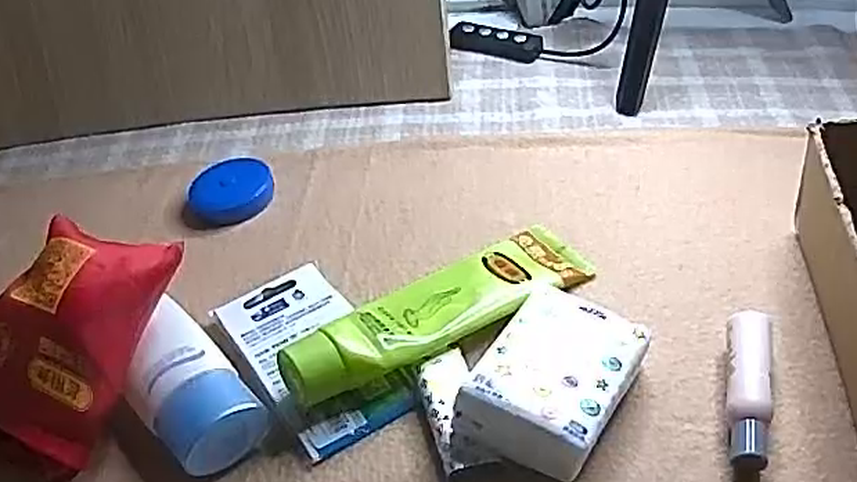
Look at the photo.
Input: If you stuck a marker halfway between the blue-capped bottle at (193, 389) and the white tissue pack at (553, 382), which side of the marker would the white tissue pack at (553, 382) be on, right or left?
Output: Right
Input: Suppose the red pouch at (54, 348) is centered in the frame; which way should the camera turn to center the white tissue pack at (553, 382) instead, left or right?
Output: Right
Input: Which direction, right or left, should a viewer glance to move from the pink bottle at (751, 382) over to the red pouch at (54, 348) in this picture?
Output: Left
